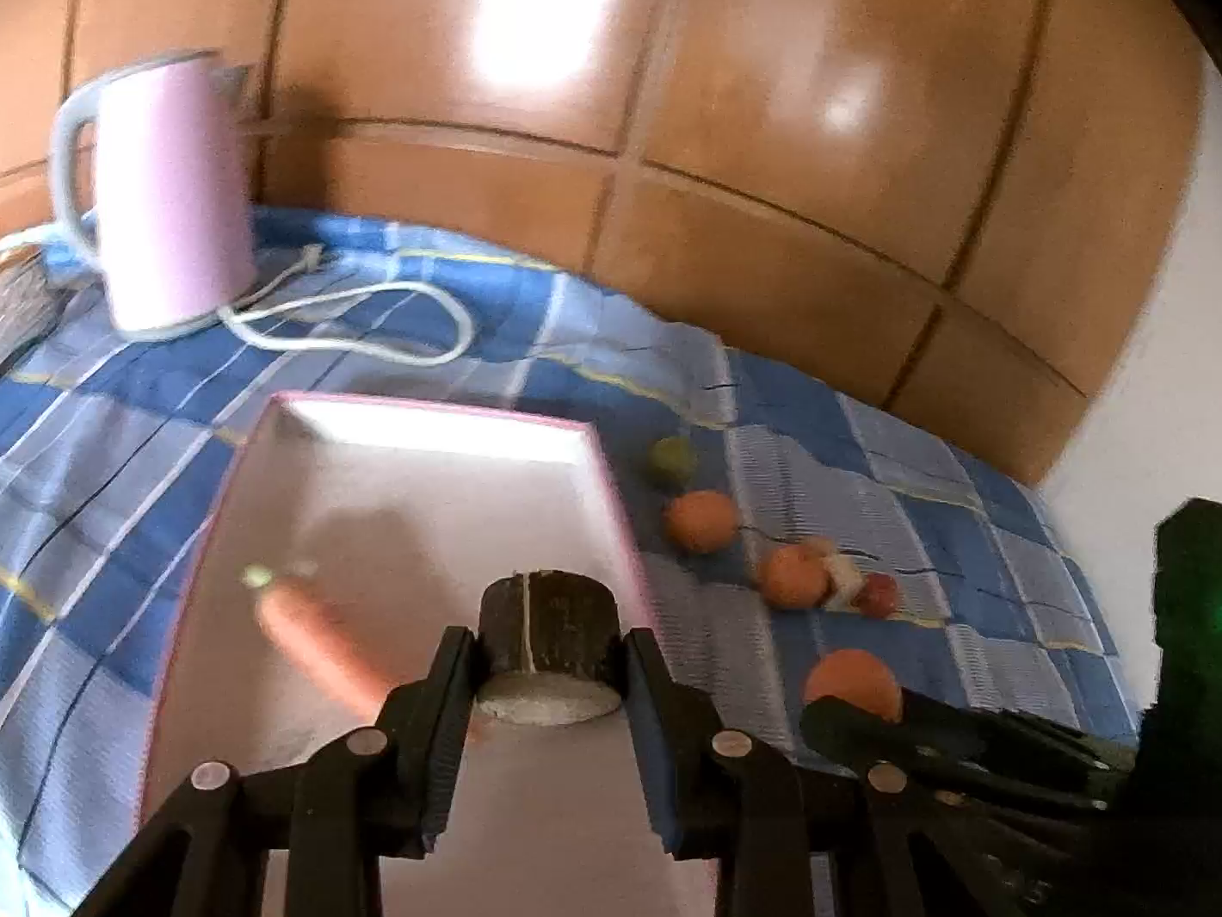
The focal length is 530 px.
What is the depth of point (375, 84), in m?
0.37
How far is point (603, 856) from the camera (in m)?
0.16
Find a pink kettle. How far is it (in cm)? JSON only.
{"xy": [160, 195], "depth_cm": 26.9}
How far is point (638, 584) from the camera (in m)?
0.23
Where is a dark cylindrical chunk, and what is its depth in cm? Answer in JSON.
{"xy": [549, 635], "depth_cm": 10.8}
